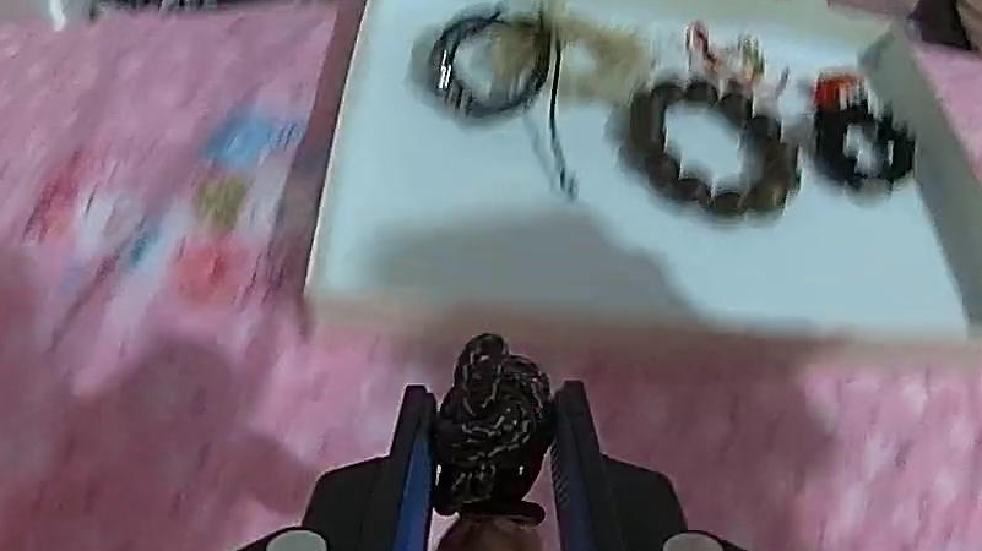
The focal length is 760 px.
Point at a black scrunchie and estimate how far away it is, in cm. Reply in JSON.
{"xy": [494, 418], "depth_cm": 10.8}
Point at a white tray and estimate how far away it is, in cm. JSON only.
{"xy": [446, 230], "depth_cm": 32.2}
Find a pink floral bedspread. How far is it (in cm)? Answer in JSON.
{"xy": [25, 347], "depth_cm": 24.9}
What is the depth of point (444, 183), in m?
0.339
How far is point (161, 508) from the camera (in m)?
0.225
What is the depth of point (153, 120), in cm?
33.6
